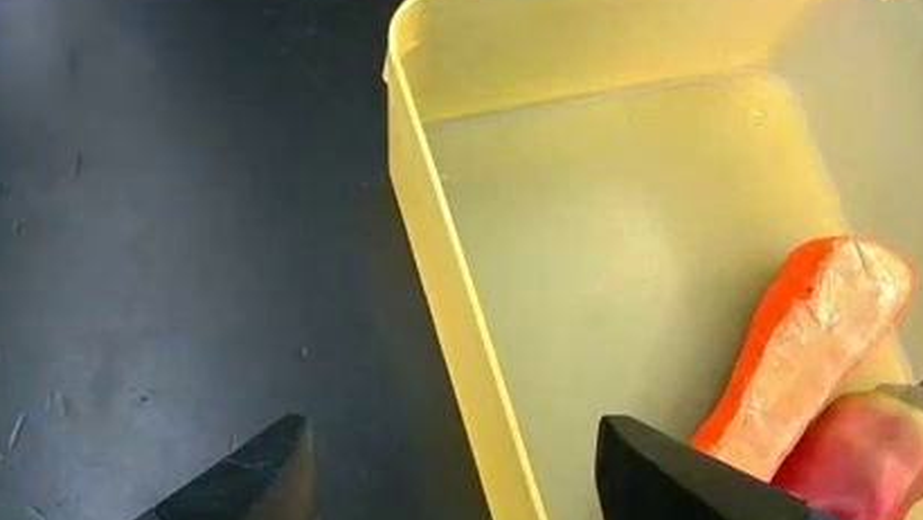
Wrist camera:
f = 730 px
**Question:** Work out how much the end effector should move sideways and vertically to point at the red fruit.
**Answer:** Move 131 millimeters to the right and 58 millimeters down.

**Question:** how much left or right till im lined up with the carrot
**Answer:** 118 millimeters to the right, approximately.

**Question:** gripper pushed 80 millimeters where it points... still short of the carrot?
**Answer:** yep

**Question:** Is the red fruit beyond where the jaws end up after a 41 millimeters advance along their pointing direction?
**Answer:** yep

